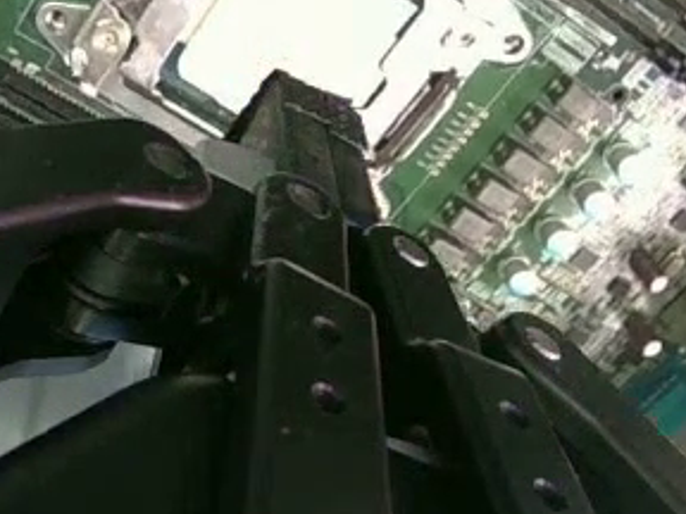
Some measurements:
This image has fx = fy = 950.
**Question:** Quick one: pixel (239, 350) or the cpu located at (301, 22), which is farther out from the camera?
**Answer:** The cpu located at (301, 22).

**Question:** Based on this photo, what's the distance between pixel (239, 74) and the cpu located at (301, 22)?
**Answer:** ~1.9 cm.

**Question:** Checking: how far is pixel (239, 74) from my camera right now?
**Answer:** ~22.1 cm.

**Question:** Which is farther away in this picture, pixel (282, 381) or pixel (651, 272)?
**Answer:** Pixel (651, 272).

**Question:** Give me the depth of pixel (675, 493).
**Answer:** ~10.9 cm.

